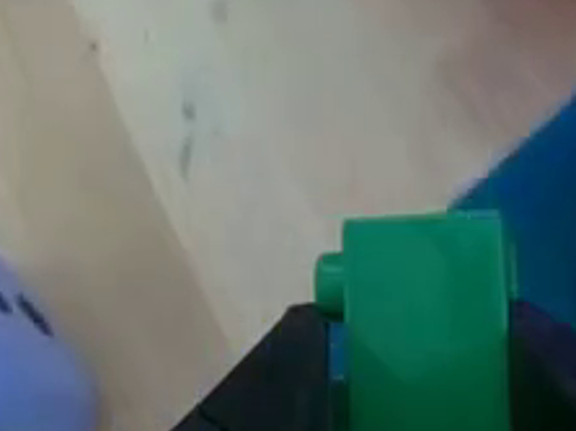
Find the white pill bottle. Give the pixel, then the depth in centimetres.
white pill bottle not found
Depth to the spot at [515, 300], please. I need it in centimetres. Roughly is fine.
approximately 10 cm
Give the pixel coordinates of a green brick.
[430, 380]
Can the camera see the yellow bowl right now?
no
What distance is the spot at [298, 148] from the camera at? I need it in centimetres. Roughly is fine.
approximately 29 cm
